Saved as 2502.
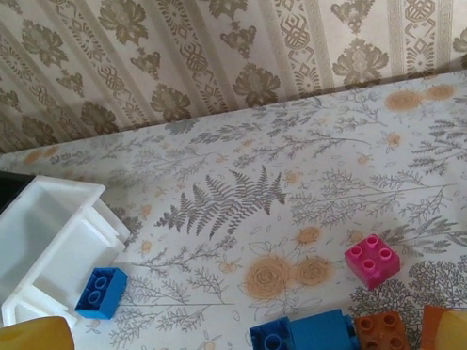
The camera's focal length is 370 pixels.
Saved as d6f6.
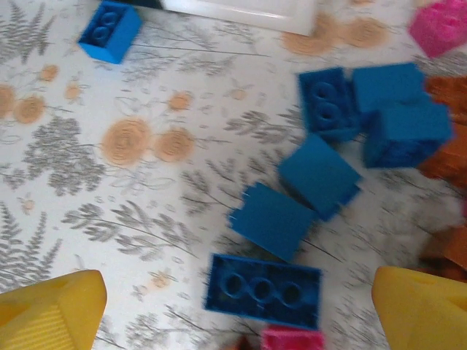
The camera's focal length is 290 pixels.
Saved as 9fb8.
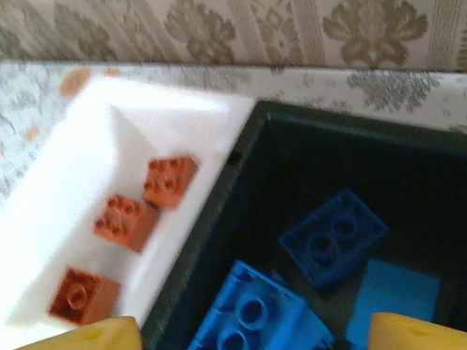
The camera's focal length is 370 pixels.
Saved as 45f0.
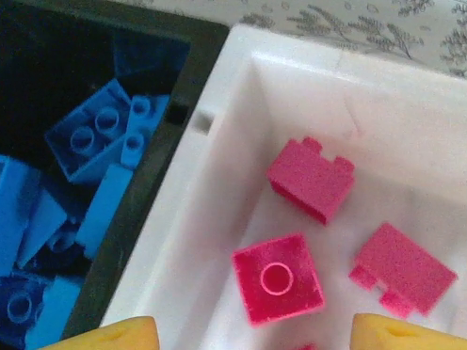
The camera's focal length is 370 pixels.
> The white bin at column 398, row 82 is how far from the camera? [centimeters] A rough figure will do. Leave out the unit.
10
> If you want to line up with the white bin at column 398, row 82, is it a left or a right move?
right
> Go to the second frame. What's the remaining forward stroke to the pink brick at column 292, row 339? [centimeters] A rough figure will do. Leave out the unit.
3
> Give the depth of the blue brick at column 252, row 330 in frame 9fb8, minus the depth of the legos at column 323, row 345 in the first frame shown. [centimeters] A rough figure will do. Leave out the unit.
-10
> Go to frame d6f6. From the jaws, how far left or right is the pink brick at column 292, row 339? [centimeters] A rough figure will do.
3 to the right
